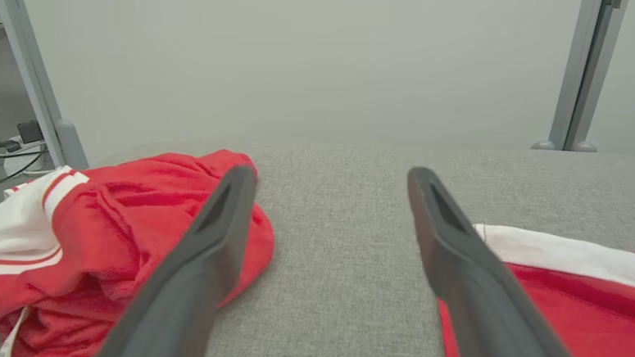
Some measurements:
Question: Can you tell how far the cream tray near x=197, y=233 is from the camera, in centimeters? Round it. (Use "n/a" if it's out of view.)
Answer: n/a

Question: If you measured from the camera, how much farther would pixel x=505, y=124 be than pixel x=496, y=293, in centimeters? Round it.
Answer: 61 centimetres

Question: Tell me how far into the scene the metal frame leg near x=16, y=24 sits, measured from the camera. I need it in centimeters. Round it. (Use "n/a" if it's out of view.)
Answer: 79 centimetres

